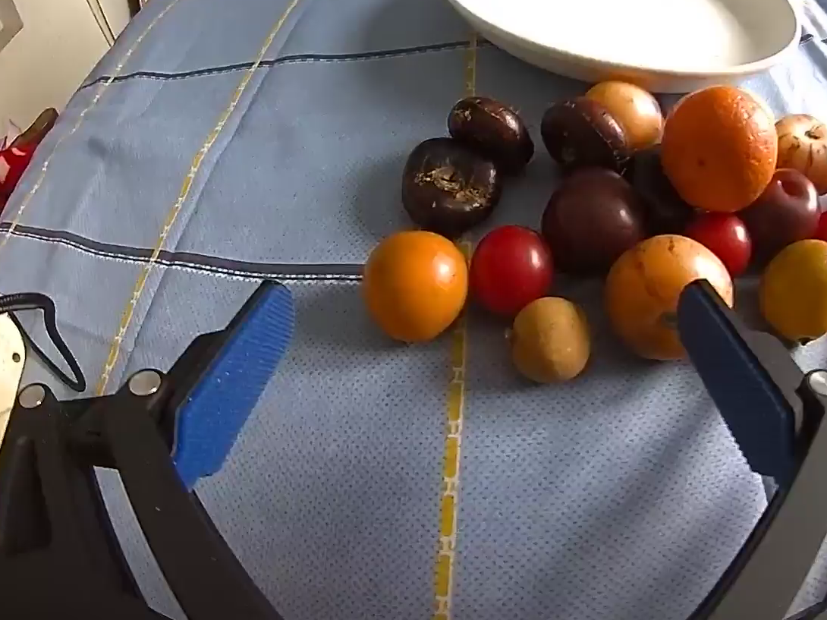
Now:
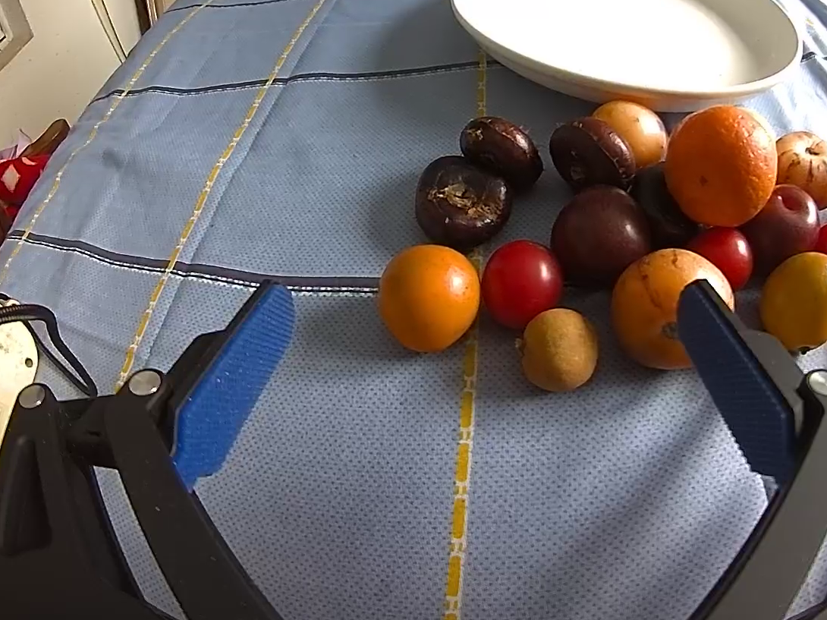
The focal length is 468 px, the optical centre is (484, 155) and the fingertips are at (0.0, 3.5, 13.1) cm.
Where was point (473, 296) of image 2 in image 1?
[461, 284]
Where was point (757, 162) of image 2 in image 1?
[757, 144]
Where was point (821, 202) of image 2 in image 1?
[821, 188]
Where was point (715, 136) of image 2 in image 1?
[713, 118]
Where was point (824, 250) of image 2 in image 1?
[825, 237]
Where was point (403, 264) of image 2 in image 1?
[389, 251]
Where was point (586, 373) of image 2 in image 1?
[578, 365]
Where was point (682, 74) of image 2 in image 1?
[678, 54]
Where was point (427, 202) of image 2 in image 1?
[414, 186]
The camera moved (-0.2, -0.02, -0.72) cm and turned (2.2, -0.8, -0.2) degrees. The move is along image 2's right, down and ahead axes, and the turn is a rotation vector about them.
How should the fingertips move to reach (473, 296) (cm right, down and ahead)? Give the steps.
In image 1: (461, 284)
Lens distortion: small
With the camera's turn undone = (461, 284) rotated by (-2.2, 0.8, 0.2) degrees = (467, 303)
Shift in y = 303 - 296 = 7 px, too small to triangulate
Depth ≈ 15.6 cm
Right of the camera ≈ -0.4 cm
Down from the camera ≈ 4.9 cm
Offset = (right, down, depth) - fingertips = (-0.4, 4.9, 15.6) - (0.0, 3.5, 13.1) = (-0.4, 1.4, 2.5) cm
Would the fingertips close on that exact spot? no
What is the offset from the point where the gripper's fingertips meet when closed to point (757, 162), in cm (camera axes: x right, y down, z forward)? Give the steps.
In image 1: (757, 144)
Lens distortion: too large to triangulate
Depth ≈ 14.9 cm
Right of the camera ≈ 9.9 cm
Down from the camera ≈ 0.2 cm
Offset = (right, down, depth) - fingertips = (9.9, 0.2, 14.9) - (0.0, 3.5, 13.1) = (9.9, -3.3, 1.8) cm
Would the fingertips close on that exact spot? no
